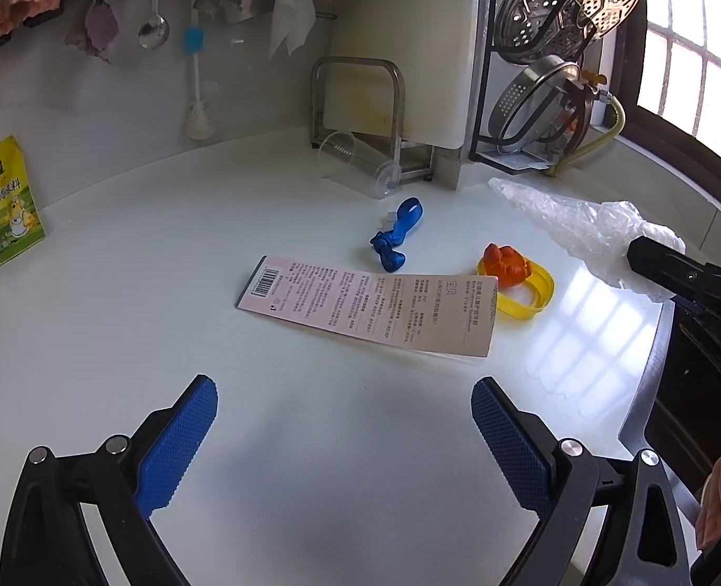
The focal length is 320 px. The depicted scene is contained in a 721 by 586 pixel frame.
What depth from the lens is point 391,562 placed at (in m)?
0.115

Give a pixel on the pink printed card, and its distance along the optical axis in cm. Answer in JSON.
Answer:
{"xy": [370, 310], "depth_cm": 22.7}

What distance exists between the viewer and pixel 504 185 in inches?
6.54

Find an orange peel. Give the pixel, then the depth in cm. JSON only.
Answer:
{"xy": [504, 262], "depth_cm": 25.8}

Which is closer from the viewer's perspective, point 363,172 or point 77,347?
point 77,347

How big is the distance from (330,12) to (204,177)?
341 millimetres

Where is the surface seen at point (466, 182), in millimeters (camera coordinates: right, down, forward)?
(156, -159, 430)

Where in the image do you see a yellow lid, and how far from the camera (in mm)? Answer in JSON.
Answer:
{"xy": [536, 299], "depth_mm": 260}

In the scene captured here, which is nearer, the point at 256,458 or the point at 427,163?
the point at 256,458

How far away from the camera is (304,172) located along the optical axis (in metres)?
0.438

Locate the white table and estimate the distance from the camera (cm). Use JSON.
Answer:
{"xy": [82, 305], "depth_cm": 21.8}

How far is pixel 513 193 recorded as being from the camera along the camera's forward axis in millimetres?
161

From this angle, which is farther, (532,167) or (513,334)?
(532,167)

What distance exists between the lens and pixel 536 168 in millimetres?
395

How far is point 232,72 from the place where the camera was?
1.235 feet

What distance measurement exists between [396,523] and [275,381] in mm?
111

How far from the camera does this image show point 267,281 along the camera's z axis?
24.6 cm

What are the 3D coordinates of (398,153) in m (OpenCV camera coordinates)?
(0.050, -0.176, 0.378)

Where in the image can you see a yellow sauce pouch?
[5, 211]

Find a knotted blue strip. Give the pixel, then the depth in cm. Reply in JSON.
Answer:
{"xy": [394, 237], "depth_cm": 29.4}

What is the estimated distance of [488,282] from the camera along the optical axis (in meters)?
0.207

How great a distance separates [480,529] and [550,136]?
21.63 inches

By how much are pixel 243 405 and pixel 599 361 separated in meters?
0.275
